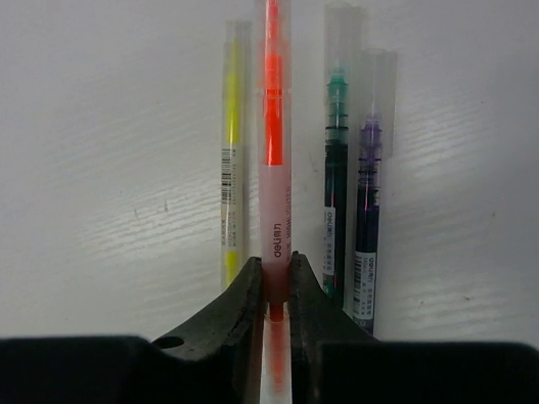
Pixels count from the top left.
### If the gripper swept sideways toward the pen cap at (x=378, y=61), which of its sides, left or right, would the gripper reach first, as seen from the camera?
left

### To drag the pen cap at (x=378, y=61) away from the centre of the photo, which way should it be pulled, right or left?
right

